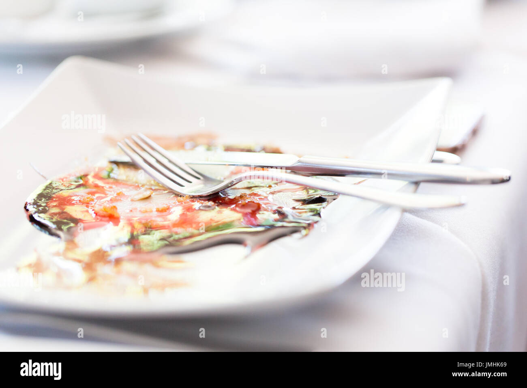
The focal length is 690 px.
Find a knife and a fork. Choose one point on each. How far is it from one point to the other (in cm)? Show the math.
Knife: at (348, 166), depth ~ 35.3 cm
Fork: at (212, 186), depth ~ 37.4 cm
Difference in the image plane ~ 7.1 cm
Depth difference = 37.4 - 35.3 = 2.1 cm
Distance = sqrt(difference in the image plane**2 + depth difference**2) = sqrt(7.1**2 + 2.1**2) = 7.4 cm
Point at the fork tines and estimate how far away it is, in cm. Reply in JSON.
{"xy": [159, 162], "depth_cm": 39.9}
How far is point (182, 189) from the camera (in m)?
0.372
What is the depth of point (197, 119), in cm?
49.0
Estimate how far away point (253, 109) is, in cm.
48.4
